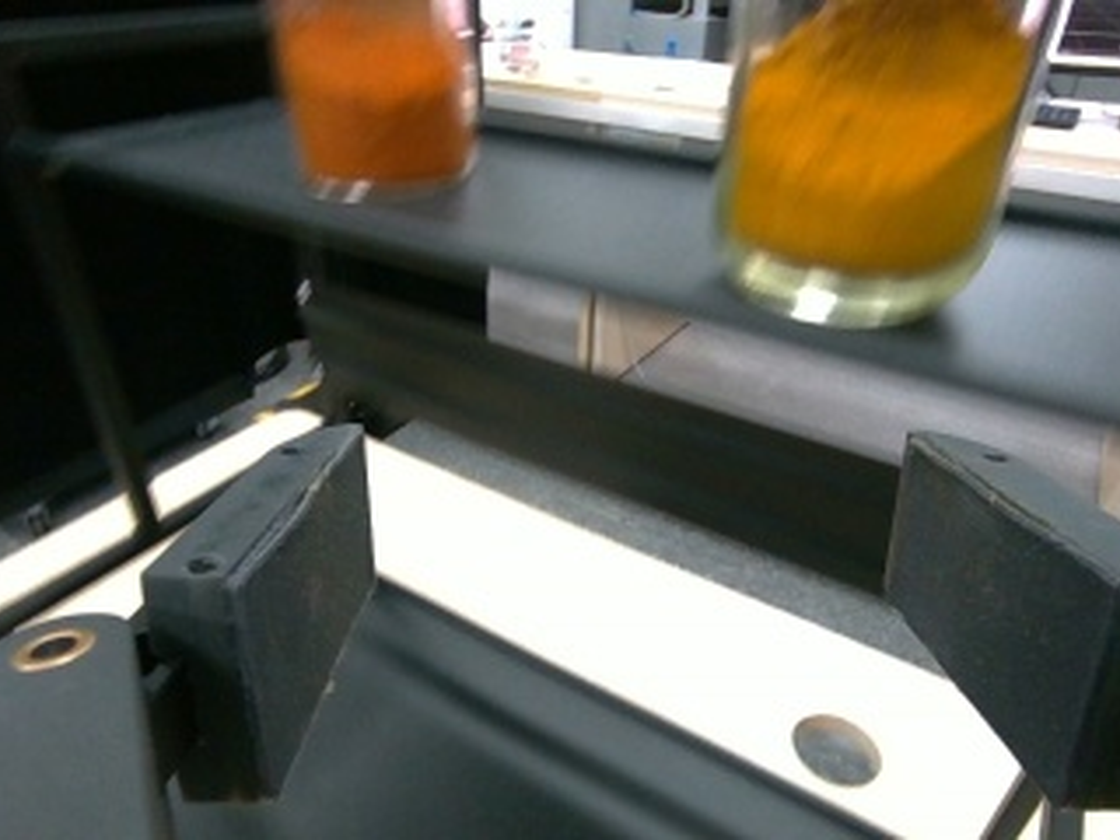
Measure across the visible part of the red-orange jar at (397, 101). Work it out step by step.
Real size ~ 6.7 cm
Edge pixels: (285, 101), (477, 101)
Size in pixels = 477 - 285 = 192 px
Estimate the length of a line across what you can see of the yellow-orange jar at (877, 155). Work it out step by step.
Real size ~ 6.5 cm
Edge pixels: (733, 123), (1006, 184)
Size in pixels = sqrt((1006 - 733)**2 + (184 - 123)**2) = 280 px
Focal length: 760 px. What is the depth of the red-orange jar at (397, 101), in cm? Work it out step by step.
Distance from the camera = focal length * real size / size in pixels = 760 * 6.7 / 192 = 26.5 cm
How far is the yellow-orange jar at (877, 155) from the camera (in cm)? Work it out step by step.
Distance from the camera = focal length * real size / size in pixels = 760 * 6.5 / 280 = 17.6 cm
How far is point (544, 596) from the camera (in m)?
0.528
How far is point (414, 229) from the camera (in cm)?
23.4
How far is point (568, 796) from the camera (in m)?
0.392
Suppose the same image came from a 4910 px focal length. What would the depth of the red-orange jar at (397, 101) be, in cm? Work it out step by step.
Distance from the camera = focal length * real size / size in pixels = 4910 * 6.7 / 192 = 171.3 cm
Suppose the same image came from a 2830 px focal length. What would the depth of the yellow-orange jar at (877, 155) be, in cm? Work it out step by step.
Distance from the camera = focal length * real size / size in pixels = 2830 * 6.5 / 280 = 65.7 cm
